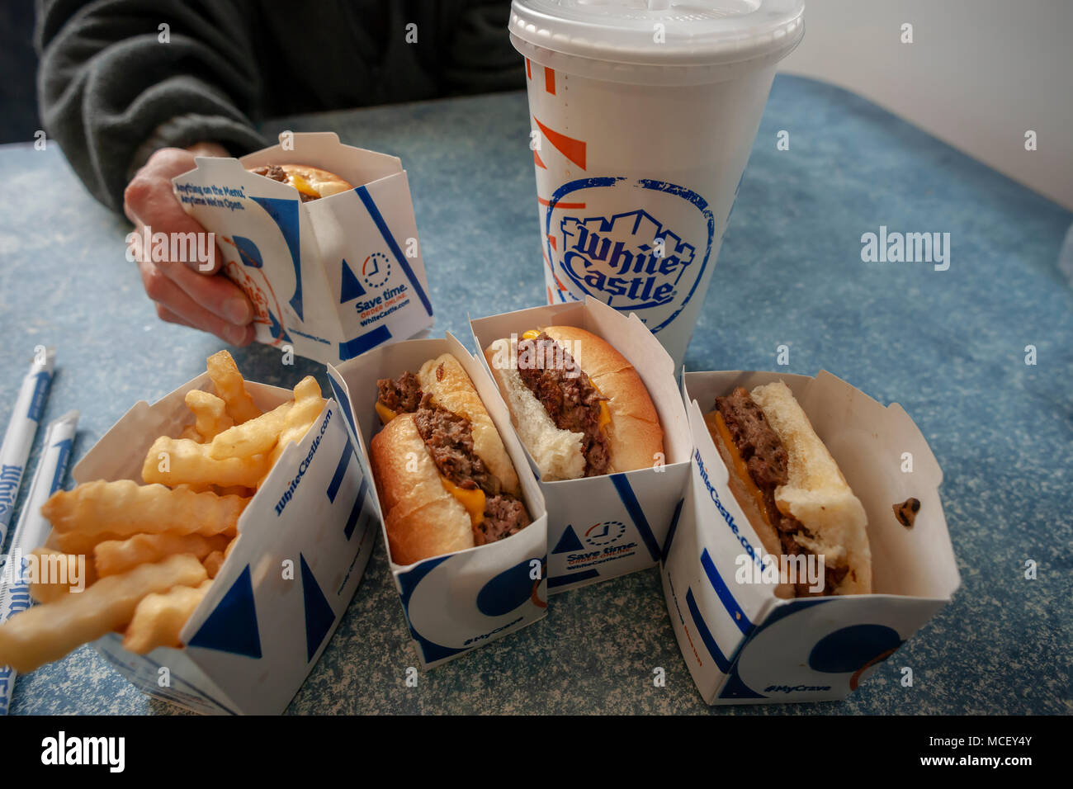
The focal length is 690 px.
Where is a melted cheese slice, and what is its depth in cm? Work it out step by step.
Pixel: (739, 463)
Edge pixels: (711, 413), (773, 527)
Size in the image = √((773 - 711)² + (527 - 413)²) = 130 px
Real size ≈ 4.0 cm
Depth = focal length × real size / size in the image = 690 × 4.0 / 130 = 21.2 cm
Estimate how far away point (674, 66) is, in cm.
18.8
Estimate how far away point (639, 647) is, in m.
0.203
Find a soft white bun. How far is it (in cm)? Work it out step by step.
Pixel: (818, 491)
Edge pixels: (768, 383), (865, 593)
Size in the image = √((865 - 768)² + (593 - 383)²) = 231 px
Real size ≈ 6.2 cm
Depth = focal length × real size / size in the image = 690 × 6.2 / 231 = 18.5 cm
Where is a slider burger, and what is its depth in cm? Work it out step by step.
Pixel: (792, 486)
Edge pixels: (734, 389), (857, 593)
Size in the image = √((857 - 734)² + (593 - 389)²) = 238 px
Real size ≈ 6.8 cm
Depth = focal length × real size / size in the image = 690 × 6.8 / 238 = 19.7 cm
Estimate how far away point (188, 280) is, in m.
0.271
